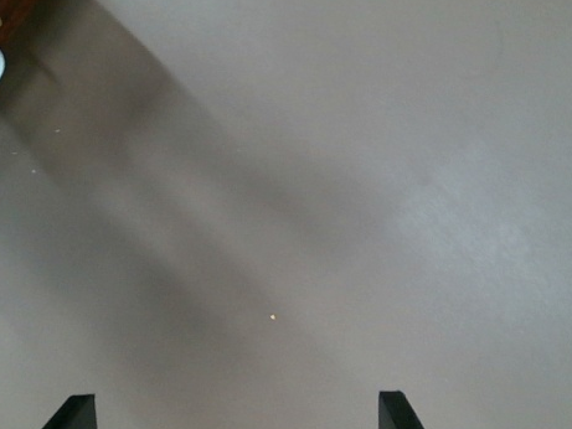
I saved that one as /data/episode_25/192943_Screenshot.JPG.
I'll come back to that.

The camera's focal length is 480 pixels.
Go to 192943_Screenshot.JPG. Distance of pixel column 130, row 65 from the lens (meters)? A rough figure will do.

0.50 m

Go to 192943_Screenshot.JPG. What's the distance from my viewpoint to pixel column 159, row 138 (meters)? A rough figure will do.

0.50 m

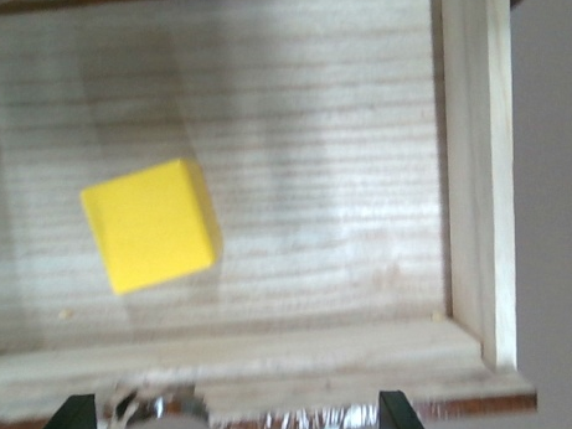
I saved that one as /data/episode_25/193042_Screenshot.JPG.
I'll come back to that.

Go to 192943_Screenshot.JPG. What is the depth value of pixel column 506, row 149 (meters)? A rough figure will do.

0.44 m

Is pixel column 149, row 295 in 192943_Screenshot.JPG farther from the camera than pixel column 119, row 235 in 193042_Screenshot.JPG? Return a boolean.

True

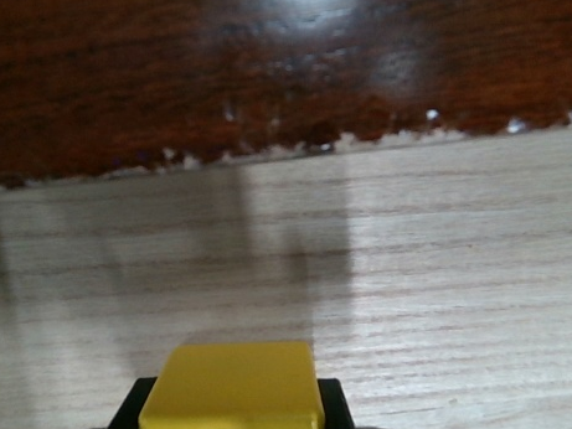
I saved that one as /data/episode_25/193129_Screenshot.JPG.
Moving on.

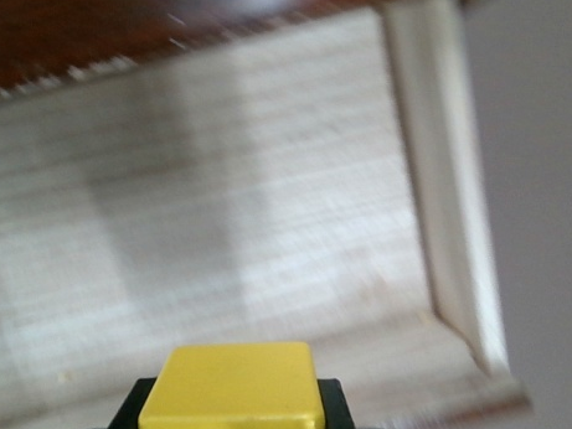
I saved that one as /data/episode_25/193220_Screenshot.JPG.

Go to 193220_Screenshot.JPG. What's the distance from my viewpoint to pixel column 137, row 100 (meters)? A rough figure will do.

0.24 m

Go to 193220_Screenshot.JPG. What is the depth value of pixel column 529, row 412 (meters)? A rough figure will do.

0.41 m

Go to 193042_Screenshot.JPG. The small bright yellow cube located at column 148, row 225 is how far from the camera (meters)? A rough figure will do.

0.21 m

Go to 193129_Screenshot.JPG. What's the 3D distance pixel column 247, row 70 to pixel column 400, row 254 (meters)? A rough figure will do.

0.11 m

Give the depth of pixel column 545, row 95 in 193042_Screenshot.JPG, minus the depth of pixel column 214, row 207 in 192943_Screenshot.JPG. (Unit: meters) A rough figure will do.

-0.17 m

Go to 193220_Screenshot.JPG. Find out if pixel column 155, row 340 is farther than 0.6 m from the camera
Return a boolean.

False

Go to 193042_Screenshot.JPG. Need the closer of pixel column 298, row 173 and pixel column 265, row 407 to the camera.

Pixel column 265, row 407

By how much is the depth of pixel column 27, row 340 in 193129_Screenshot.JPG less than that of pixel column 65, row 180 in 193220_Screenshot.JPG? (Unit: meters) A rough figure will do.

0.08 m

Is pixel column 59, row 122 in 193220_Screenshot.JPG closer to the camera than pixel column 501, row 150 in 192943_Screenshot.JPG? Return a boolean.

True

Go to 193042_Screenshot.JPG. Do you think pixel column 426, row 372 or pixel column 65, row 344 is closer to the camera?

Pixel column 426, row 372

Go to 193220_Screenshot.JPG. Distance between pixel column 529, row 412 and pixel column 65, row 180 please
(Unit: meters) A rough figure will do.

0.40 m

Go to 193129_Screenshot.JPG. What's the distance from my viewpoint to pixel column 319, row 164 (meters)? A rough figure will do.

0.16 m

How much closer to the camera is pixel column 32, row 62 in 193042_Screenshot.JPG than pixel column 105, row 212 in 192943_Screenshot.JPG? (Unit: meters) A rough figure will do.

0.27 m

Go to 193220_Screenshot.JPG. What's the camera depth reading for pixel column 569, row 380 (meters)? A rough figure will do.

0.41 m

